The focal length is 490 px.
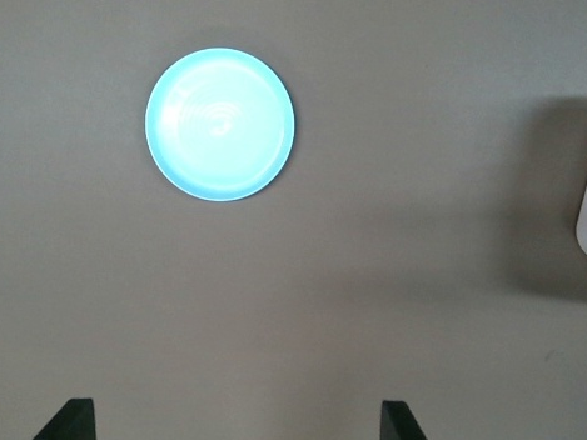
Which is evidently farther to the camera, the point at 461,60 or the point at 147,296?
the point at 147,296

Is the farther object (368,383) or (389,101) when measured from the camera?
(368,383)

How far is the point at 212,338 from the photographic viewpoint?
26.03 inches

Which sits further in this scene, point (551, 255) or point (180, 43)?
point (551, 255)

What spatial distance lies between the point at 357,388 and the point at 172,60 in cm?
50.2

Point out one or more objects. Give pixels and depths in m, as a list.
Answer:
- blue plate [220,125]: 0.612 m

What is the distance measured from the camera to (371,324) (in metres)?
0.660

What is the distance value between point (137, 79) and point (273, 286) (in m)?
0.320

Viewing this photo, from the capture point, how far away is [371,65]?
0.611 meters

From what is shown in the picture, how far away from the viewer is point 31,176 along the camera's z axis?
0.628 meters

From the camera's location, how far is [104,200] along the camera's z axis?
2.077 ft

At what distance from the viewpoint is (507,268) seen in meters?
0.650

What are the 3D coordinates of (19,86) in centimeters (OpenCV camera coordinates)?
(-35.3, -17.2, 61.2)

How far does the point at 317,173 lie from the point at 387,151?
0.302ft

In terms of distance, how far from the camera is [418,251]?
646mm

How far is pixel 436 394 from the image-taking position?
675 millimetres

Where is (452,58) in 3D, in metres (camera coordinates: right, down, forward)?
(0.193, -0.197, 0.611)

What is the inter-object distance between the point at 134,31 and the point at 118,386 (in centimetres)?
48.2
